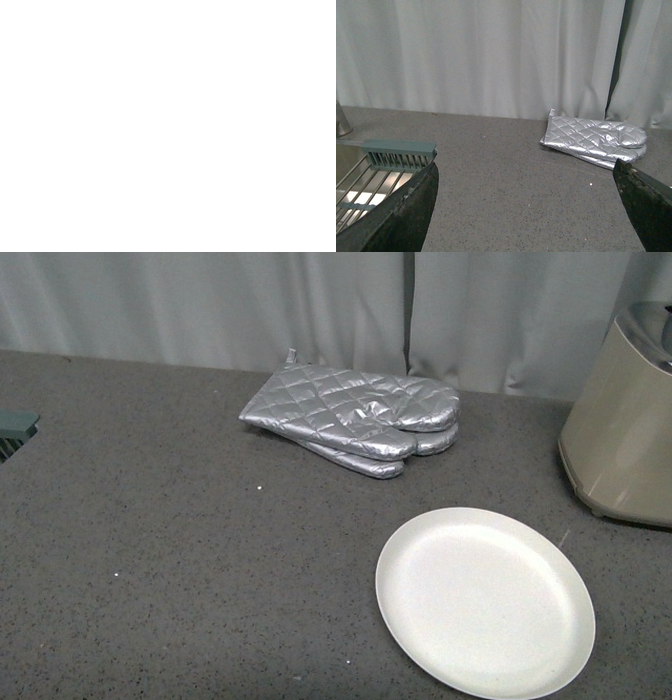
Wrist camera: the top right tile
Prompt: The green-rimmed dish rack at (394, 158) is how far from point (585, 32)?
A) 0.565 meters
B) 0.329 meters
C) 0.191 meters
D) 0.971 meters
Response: A

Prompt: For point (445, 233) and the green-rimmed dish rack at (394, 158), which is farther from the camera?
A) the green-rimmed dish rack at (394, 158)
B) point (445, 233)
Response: A

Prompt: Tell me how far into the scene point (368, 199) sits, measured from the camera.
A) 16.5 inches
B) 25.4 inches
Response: A

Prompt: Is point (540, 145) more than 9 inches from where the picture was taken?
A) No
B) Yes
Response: B

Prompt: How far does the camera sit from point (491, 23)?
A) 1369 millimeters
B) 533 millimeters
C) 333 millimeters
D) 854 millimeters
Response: B

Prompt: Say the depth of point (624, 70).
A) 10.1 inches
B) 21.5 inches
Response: B

